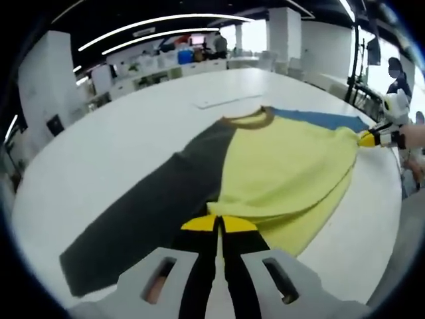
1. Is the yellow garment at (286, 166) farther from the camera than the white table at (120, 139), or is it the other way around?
white table
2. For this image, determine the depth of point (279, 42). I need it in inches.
111.8
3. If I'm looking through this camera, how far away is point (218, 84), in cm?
59.0
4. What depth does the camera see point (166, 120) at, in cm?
34.8
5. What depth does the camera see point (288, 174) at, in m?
0.185
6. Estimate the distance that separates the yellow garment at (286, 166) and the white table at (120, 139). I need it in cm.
37.5
